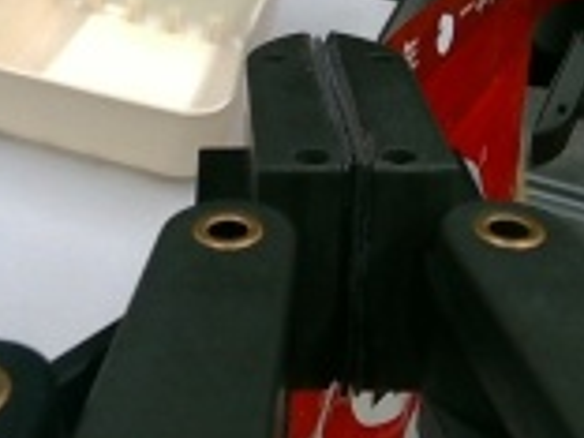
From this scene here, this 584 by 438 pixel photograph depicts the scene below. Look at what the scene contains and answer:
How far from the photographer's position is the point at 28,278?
346 millimetres

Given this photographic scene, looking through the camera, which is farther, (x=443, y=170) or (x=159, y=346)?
(x=443, y=170)

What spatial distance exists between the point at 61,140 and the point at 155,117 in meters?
0.056

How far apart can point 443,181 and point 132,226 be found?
0.302m

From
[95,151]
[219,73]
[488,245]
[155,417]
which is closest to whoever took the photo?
[155,417]

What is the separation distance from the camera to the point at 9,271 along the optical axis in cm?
34.6

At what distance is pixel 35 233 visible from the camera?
36.3 centimetres

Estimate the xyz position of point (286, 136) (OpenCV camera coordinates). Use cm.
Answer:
(-0.1, -1.0, 9.3)

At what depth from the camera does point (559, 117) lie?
0.244 meters

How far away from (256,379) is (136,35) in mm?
437

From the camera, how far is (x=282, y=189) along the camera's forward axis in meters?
0.087

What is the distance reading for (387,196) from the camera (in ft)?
0.283

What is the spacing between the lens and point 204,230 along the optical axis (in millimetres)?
79

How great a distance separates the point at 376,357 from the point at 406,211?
1.7cm

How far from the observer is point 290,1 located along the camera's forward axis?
0.534m

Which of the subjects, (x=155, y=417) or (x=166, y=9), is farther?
(x=166, y=9)

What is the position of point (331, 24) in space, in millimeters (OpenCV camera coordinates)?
(25, -127, 522)

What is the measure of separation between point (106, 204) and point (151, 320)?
326 mm

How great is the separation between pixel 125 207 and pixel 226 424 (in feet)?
1.100

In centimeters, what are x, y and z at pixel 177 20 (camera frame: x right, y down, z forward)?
(-6.8, -11.8, 47.3)

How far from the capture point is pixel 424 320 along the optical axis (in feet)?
0.298

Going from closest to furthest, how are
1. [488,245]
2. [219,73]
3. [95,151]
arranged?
[488,245]
[95,151]
[219,73]
